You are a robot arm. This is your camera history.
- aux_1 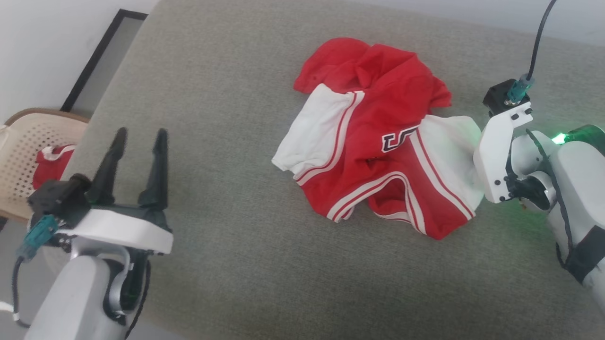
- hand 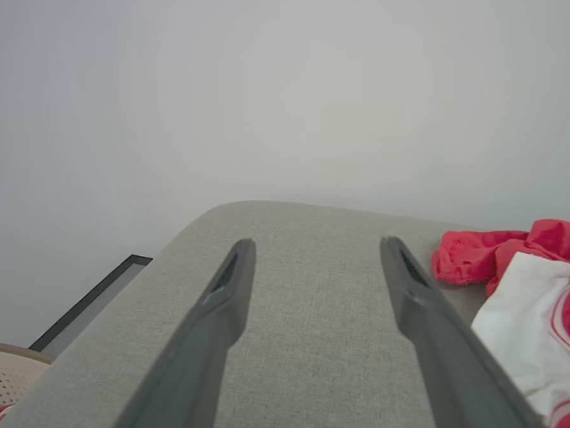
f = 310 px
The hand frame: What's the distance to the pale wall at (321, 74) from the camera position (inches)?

19.6 inches

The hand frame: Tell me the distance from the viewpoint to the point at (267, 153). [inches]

23.6 inches

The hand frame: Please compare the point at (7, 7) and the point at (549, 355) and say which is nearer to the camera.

The point at (549, 355)

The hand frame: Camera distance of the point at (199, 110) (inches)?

23.6 inches

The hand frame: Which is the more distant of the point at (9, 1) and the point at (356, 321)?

The point at (9, 1)

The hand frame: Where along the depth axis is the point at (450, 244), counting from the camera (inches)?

12.1 inches

